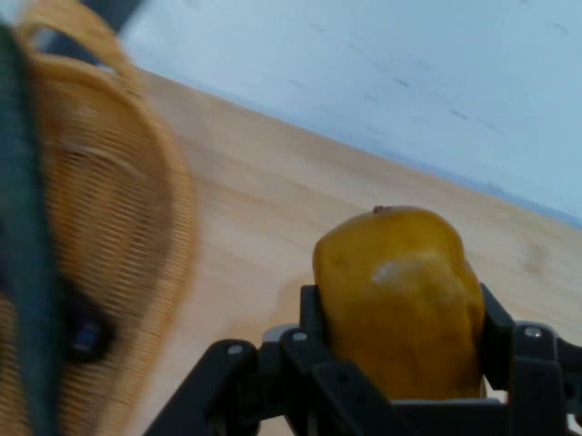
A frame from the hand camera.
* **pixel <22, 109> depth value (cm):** 39.4
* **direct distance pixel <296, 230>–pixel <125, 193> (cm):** 15.2
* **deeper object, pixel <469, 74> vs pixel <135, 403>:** pixel <469, 74>
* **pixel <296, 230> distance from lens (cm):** 43.8
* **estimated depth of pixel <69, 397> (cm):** 42.8
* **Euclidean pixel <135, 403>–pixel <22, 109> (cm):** 22.3
